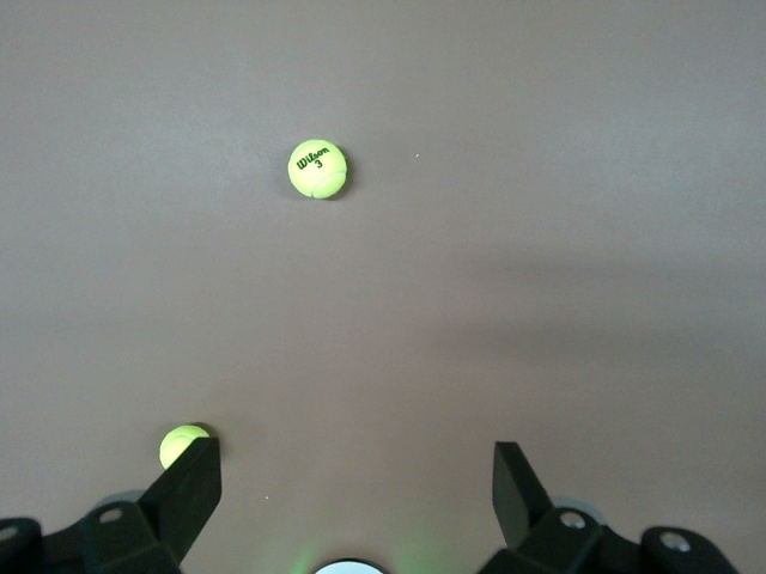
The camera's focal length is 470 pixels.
### For alignment with the ball @ <317, 169>, how much vertical motion in the tool frame does the gripper need in meters?
Up by 0.170m

### Side offset from my fingertips to the ball @ <317, 169> in meters?
Left by 0.069m

